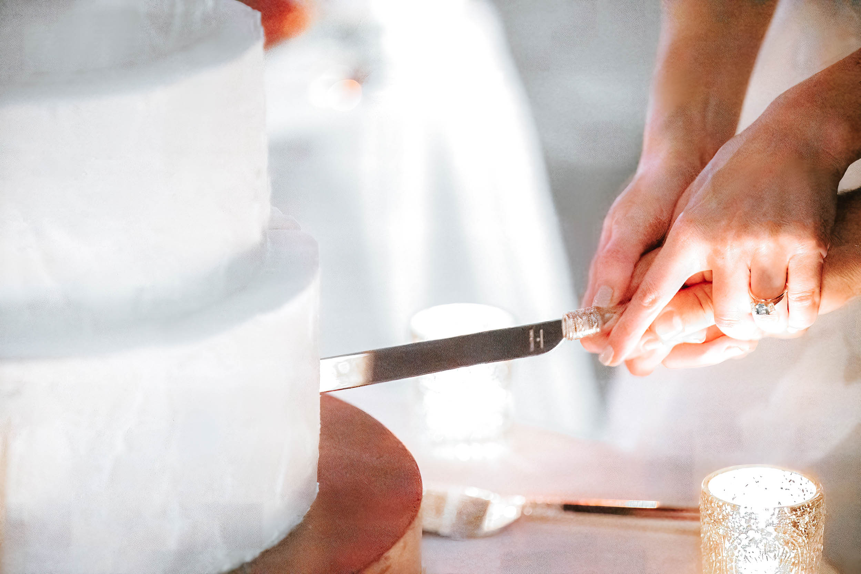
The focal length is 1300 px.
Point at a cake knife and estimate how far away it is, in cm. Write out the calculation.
Position in the image: (460, 349)
Edges: (320, 378), (617, 313)
Size in pixels = √((617 − 320)² + (378 − 313)²) = 304 px
Real size ≈ 18.1 cm
Depth = focal length × real size ÷ size in pixels = 1300 × 18.1 ÷ 304 = 77.4 cm
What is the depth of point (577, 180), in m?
1.109
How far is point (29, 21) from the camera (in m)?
0.605
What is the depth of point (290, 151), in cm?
108.8
